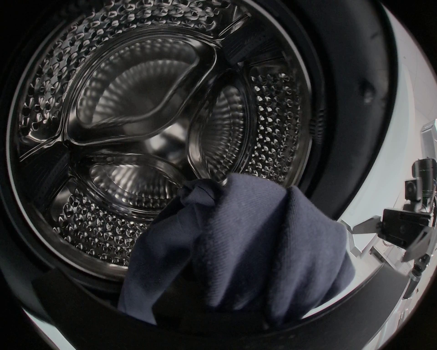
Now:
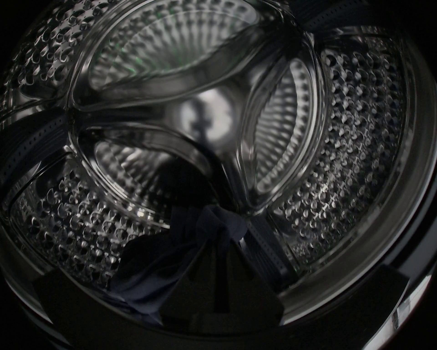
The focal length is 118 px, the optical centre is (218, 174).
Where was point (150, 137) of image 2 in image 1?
[131, 159]
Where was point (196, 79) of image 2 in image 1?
[158, 118]
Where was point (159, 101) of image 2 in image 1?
[135, 136]
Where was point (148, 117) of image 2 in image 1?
[129, 147]
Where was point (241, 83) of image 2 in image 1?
[183, 118]
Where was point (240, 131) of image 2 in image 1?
[188, 146]
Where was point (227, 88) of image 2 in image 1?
[175, 123]
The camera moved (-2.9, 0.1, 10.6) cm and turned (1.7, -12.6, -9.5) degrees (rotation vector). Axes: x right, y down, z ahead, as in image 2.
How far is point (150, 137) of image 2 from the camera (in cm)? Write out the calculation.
Match in image 1: (131, 159)
Lens distortion: too large to triangulate
Depth ~ 15.4 cm
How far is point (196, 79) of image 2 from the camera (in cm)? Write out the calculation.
Match in image 1: (158, 118)
Lens distortion: too large to triangulate
Depth ~ 11.6 cm
